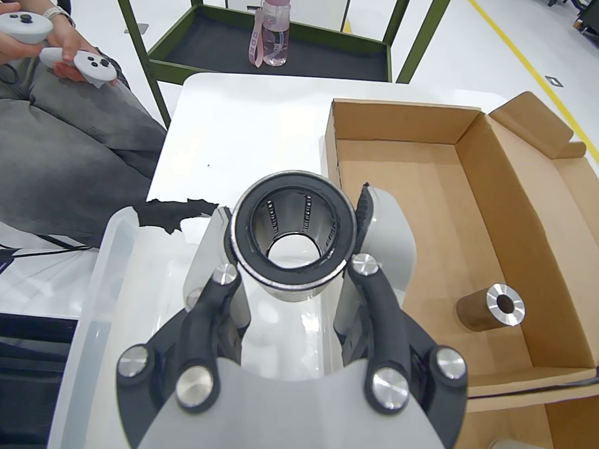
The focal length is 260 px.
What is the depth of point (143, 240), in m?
0.289
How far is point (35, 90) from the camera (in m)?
0.434
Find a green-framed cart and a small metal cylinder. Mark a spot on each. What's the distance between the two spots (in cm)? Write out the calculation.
Green-framed cart: at (210, 39), depth ~ 81.1 cm
Small metal cylinder: at (493, 307), depth ~ 23.1 cm
Offset in the image plane ~ 78.7 cm
Depth offset = 81.1 - 23.1 = 58.0 cm
Total distance = sqrt(offset in the image plane**2 + depth offset**2) = sqrt(78.7**2 + 58.0**2) = 97.8 cm
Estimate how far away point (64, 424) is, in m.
0.137
